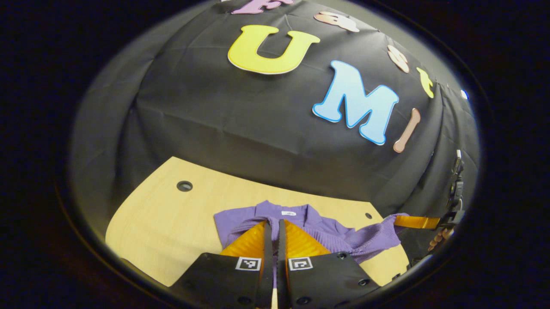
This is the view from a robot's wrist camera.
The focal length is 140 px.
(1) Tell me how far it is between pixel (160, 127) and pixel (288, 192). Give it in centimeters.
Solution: Around 71.7 centimeters, point to point.
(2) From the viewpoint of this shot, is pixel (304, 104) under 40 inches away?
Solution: yes
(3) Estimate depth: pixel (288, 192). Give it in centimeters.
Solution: Somewhere near 58.4 centimeters.
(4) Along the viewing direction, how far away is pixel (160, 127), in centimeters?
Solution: The camera is 48.6 centimeters from pixel (160, 127).
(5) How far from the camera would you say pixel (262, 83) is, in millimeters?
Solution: Estimated at 436 millimeters.
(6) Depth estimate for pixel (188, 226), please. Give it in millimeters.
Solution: It's roughly 269 millimeters from the lens.
